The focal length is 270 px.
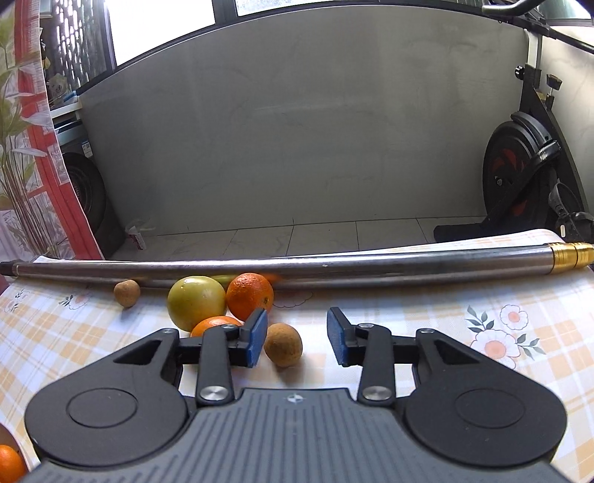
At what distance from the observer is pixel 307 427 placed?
0.151 ft

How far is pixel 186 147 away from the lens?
1187 millimetres

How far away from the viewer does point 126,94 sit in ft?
3.452

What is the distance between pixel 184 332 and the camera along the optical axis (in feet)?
0.692

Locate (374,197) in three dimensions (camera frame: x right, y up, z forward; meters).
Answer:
(0.353, 0.218, 1.202)

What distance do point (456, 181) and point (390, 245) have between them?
1.468ft

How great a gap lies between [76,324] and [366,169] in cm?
114.3

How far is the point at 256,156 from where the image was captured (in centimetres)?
117.6

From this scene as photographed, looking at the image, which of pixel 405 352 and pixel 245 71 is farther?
pixel 245 71

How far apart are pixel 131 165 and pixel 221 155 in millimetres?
551

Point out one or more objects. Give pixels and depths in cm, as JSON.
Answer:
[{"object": "steel pole", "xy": [297, 266], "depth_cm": 22.3}]

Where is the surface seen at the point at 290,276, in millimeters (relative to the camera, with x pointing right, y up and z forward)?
(-4, -25, 223)

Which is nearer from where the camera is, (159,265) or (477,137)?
(159,265)

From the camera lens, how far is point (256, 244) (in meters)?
1.265

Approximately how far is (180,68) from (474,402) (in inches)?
53.58

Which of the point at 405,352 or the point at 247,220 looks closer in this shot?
the point at 405,352

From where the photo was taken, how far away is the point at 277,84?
988mm

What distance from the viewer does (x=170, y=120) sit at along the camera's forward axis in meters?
1.116
